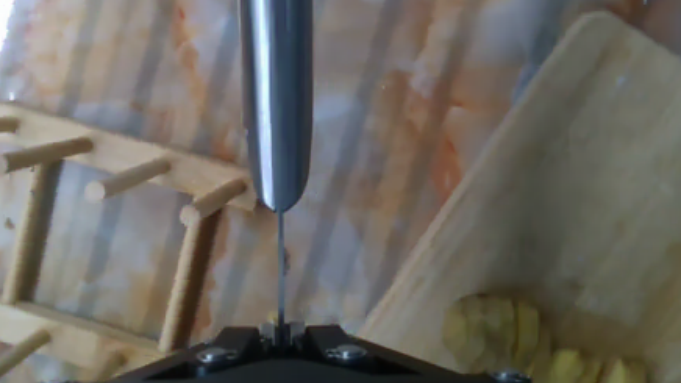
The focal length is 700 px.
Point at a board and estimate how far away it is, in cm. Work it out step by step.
Location: (614, 216)
Opposite edges: (582, 347), (658, 45)
Span in the image = √((658 - 582)² + (347 - 45)²) = 311 px
Physical span ≈ 15.5 cm
Distance from the camera = focal length × physical span / span in the image = 700 × 15.5 / 311 = 34.9 cm
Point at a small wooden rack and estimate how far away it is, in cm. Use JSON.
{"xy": [91, 344], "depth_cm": 40.3}
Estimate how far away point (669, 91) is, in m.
0.346
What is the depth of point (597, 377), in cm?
35.6
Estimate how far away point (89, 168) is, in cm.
40.2
